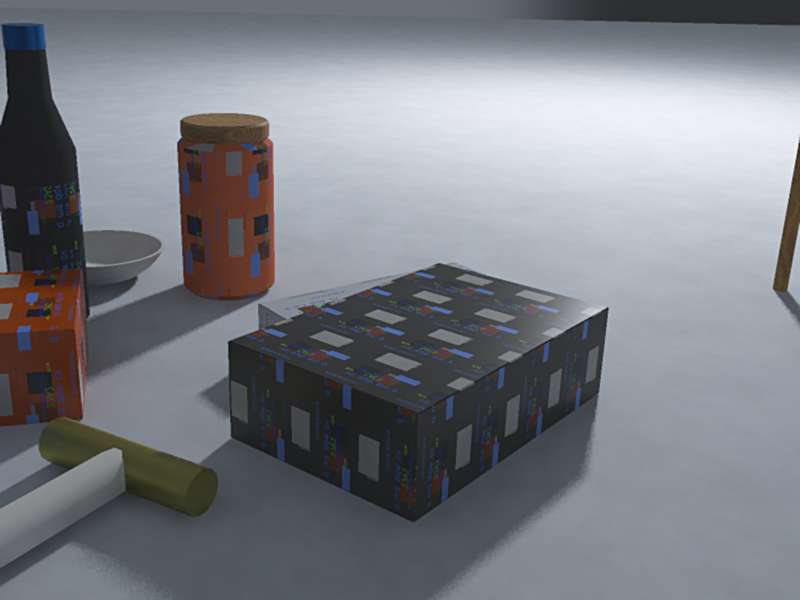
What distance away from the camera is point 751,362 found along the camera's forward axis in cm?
73.1

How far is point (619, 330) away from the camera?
786 millimetres

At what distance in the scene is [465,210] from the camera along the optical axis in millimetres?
1148

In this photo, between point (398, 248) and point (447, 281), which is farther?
point (398, 248)

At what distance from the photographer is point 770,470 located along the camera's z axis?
0.57m

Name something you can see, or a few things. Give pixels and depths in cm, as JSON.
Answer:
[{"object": "bottle", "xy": [37, 164], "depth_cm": 70.3}, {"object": "jar", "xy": [226, 205], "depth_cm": 78.7}]

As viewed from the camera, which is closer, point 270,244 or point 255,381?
point 255,381

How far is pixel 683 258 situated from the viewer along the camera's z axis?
0.99m

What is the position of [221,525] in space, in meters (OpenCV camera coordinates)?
(-0.095, 0.120, 0.499)

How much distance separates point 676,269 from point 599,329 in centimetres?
34.5

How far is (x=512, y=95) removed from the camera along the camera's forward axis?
2164 mm

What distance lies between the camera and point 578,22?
5047mm

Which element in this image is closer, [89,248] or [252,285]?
[252,285]

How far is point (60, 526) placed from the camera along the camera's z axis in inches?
18.79

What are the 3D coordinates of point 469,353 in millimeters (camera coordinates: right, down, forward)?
(41, 32, 560)

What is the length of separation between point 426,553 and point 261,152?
0.42 meters

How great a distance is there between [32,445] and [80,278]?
146 millimetres

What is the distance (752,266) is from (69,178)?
667 millimetres
